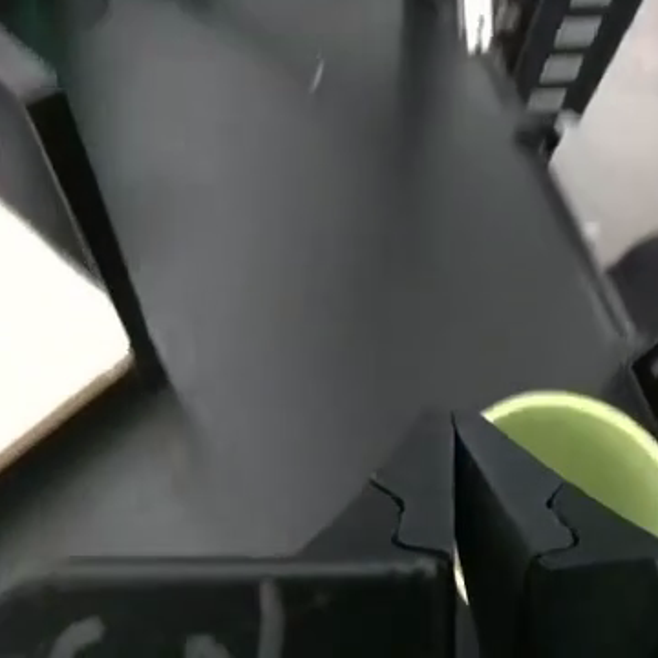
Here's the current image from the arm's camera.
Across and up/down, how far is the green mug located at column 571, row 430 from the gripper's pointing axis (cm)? 5.4 centimeters right, then 5.1 centimeters down.
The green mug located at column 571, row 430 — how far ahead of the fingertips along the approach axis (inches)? 3.7 inches.
